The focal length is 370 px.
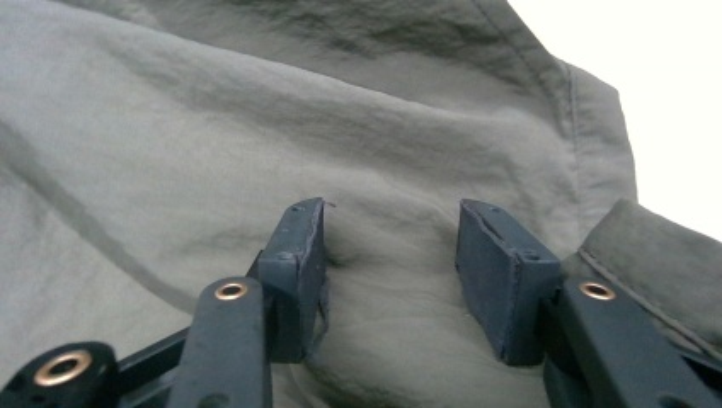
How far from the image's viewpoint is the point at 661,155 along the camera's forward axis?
0.137m

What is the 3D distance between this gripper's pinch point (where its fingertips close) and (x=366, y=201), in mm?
10

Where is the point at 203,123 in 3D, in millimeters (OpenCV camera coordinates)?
(-60, -31, 140)

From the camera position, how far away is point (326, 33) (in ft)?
0.536

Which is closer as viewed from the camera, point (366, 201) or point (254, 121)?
point (366, 201)

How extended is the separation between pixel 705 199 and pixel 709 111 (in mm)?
48

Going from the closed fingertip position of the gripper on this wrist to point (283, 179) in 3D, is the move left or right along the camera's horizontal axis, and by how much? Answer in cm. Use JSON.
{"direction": "left", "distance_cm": 3.4}

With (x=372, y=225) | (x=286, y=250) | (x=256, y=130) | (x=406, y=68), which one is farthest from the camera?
(x=406, y=68)

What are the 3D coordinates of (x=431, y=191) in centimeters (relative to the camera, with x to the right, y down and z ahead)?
(2.3, -0.4, 12.0)

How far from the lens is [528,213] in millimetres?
109

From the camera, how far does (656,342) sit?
0.055m

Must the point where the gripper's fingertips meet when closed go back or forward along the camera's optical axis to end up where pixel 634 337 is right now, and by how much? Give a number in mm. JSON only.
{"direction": "back", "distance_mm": 56}

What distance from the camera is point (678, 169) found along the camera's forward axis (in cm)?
13.3

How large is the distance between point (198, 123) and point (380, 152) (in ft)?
0.234

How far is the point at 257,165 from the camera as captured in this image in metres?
0.124

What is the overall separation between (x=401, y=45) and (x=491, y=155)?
7.2cm

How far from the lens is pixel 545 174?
11.2 centimetres

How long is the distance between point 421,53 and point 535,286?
0.392 feet

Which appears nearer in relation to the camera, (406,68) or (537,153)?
(537,153)

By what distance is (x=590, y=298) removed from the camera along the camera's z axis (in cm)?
6.5

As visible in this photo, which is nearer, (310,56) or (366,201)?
(366,201)

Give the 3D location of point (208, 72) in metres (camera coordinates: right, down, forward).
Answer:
(-0.060, -0.052, 0.145)

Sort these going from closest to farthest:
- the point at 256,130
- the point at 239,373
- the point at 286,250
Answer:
the point at 239,373, the point at 286,250, the point at 256,130

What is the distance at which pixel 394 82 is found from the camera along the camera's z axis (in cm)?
15.2

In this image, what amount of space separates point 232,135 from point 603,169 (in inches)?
4.87

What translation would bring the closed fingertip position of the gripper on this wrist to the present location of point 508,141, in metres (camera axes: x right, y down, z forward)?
(0.039, -0.027, 0.007)

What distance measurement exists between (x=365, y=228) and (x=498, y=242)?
0.148 feet
